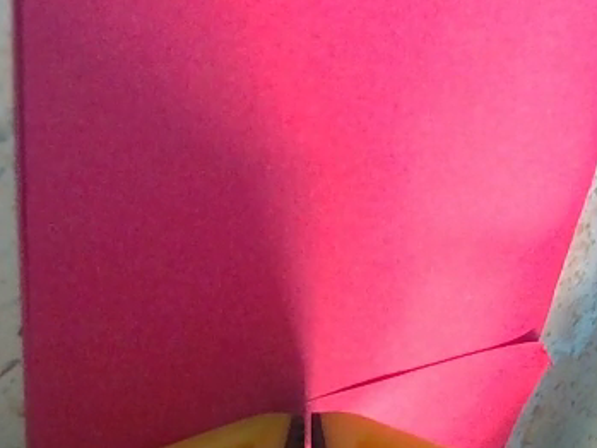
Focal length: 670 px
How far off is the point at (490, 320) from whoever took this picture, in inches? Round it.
roughly 5 in
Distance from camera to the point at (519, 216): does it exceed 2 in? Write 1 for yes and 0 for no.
1
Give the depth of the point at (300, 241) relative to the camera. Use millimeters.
roughly 80 mm
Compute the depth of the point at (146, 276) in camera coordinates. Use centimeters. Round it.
roughly 7 cm
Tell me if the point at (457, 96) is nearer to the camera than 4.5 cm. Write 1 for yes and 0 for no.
0
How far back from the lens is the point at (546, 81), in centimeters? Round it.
roughly 10 cm
